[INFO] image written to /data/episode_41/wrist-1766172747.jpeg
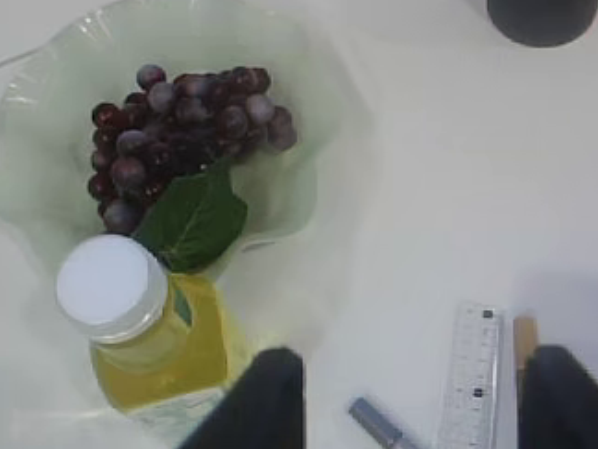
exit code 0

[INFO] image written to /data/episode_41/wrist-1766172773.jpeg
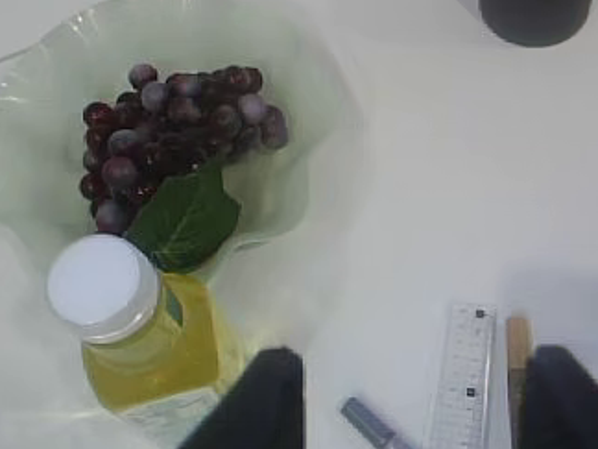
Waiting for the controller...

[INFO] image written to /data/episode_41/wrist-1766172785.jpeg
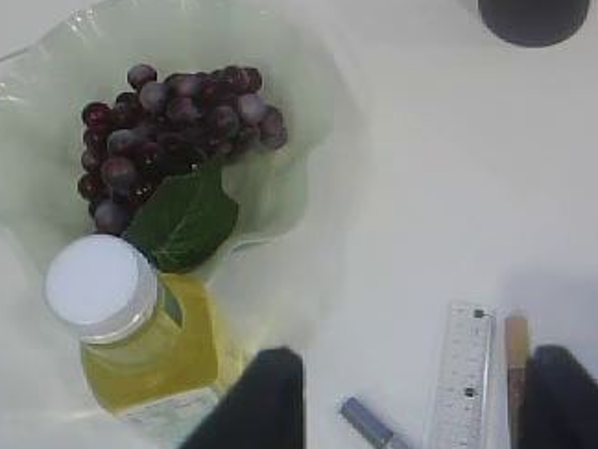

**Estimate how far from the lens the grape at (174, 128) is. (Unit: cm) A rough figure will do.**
Looking through the camera, the grape at (174, 128) is about 55 centimetres away.

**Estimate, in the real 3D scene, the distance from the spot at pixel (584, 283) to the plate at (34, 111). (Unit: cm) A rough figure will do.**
The distance from the spot at pixel (584, 283) to the plate at (34, 111) is 37 centimetres.

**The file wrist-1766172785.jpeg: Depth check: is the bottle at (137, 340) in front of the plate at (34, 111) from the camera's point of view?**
yes

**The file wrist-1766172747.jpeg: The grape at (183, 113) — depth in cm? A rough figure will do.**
The grape at (183, 113) appears at a camera distance of 55 centimetres.

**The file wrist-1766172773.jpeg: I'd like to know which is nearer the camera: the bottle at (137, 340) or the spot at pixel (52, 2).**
Of the bottle at (137, 340) and the spot at pixel (52, 2), nearest the camera position is the bottle at (137, 340).

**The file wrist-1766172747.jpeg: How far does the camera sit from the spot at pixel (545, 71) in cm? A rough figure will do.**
From the look of it, the spot at pixel (545, 71) is 61 centimetres from the camera.

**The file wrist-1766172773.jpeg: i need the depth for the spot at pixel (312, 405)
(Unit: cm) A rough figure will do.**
The estimated depth of the spot at pixel (312, 405) from the camera is 54 centimetres.

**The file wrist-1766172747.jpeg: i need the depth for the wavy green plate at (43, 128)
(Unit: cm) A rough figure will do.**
Along the camera's viewing axis, the wavy green plate at (43, 128) is 61 centimetres out.

